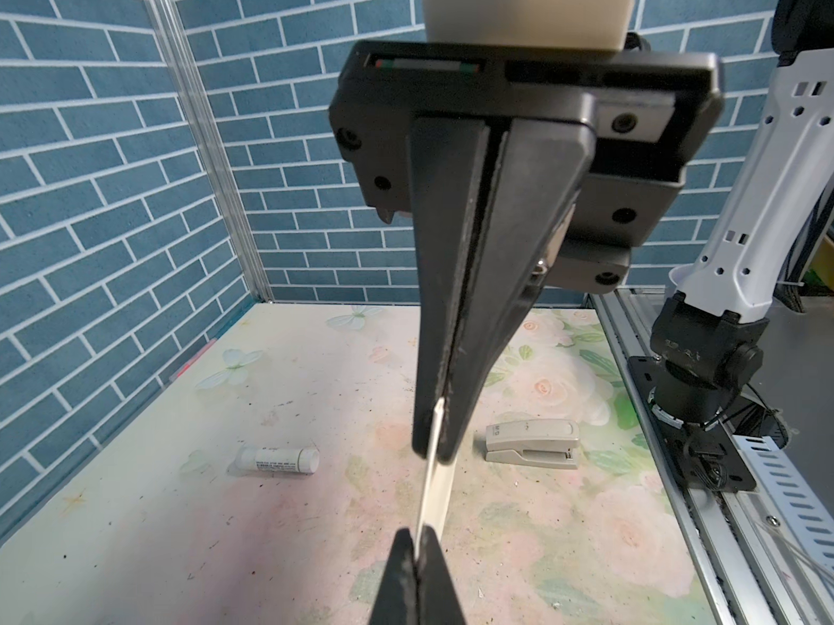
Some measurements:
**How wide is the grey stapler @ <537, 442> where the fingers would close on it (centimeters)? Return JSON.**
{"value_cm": 5.1}

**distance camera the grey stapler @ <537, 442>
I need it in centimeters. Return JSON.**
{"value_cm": 39.8}

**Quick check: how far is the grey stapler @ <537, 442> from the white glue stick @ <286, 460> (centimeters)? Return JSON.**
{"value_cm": 29.4}

